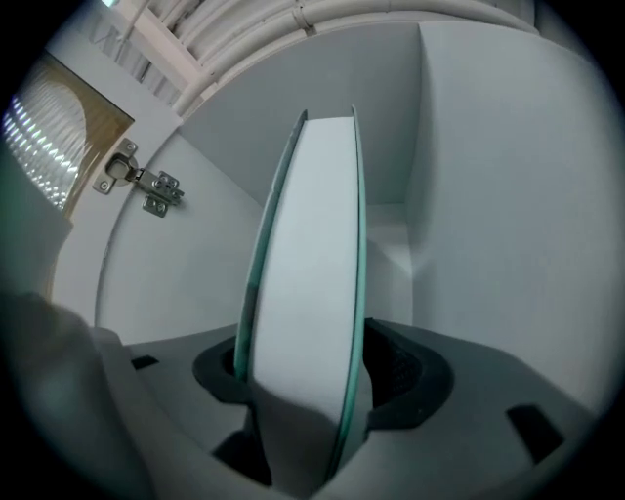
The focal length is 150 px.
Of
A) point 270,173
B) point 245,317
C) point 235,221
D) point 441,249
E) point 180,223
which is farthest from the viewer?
point 235,221

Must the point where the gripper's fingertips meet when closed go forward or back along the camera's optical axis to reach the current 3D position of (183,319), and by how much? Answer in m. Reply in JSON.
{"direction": "forward", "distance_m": 0.022}

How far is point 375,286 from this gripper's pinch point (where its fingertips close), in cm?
12.6

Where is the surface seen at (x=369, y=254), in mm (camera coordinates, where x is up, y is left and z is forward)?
(-8, -81, 207)

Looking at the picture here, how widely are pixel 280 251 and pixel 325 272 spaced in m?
0.025

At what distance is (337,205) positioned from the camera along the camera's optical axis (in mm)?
75

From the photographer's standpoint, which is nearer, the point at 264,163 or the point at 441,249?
the point at 441,249

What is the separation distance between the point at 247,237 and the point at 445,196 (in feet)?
0.881

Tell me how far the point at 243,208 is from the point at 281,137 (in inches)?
5.61

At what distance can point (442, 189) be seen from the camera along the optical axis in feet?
0.309

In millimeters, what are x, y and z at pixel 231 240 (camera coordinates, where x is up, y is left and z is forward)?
(13, 126, 209)

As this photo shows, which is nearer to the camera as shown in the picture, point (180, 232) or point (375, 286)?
point (180, 232)

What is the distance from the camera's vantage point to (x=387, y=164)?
143 mm

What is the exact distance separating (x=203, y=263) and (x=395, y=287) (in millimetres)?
255

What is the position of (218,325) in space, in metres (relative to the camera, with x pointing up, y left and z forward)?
(-0.110, 0.137, 0.176)

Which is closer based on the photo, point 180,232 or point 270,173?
point 180,232

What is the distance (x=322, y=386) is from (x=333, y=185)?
0.100m

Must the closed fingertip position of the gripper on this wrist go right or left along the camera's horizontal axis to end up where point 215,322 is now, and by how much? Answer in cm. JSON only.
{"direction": "left", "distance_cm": 13.1}

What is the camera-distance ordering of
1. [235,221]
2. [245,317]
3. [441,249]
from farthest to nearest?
1. [235,221]
2. [441,249]
3. [245,317]

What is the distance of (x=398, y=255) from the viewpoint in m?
0.194

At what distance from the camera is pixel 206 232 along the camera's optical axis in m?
0.168

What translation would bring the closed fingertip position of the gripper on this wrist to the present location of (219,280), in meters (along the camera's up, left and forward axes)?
(0.008, 0.127, 0.079)

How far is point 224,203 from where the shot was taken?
0.637ft

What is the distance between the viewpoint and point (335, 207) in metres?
0.075

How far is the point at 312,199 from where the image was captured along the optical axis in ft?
0.257

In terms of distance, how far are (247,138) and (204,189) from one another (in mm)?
89

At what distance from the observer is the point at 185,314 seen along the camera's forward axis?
13.2cm
